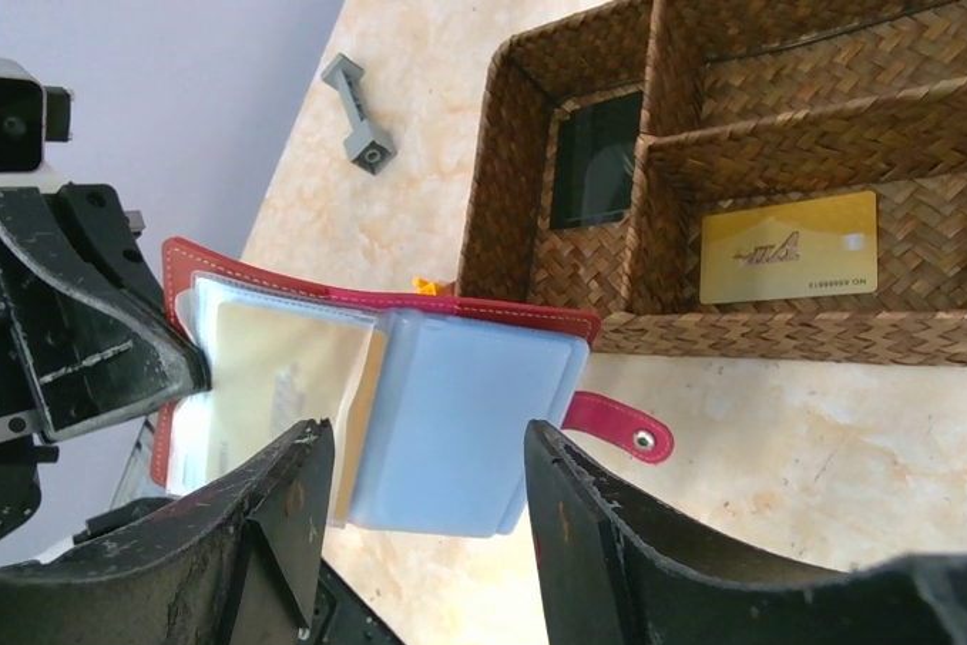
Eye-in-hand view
> Would the horizontal pixel coordinate of the centre be larger than that of the wicker basket @ <919, 127>?
A) no
B) yes
A) no
> Which vertical rule-of-thirds line is the wicker basket @ <919, 127> farther from: right or left?
A) right
B) left
B) left
